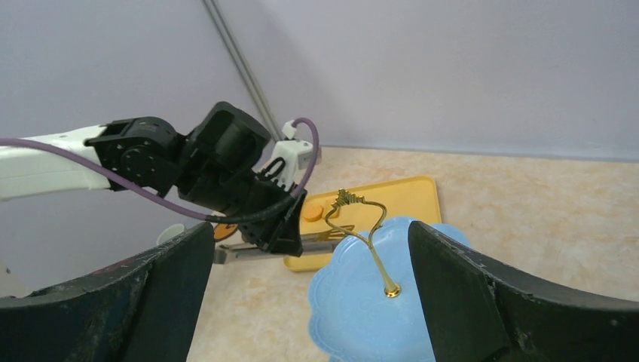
Query: Checking: how far is the bare top tier @ [362, 302] from my camera right now in mm? Roughly is fine.
Result: ~284 mm.
Query: What is the depth value of the spot at [123, 329] in mm? Roughly is fine.
Result: ~76 mm.
Query: From where this photo was taken, how far away is the spot at [254, 65] in mm? Roughly is fine.
Result: ~982 mm.
Query: How far does the spot at [380, 318] sit from the bare top tier @ [362, 302] in mm? Roughly is fine.
Result: ~23 mm.
Query: What's the straight distance from the spot at [457, 143] over to the spot at [42, 141] in mm? Roughly is fine.
Result: ~740 mm.
Query: Give me the range from the camera to the spot at [457, 143]. (Unit: mm) Roughly is fine.
Result: ~755 mm.
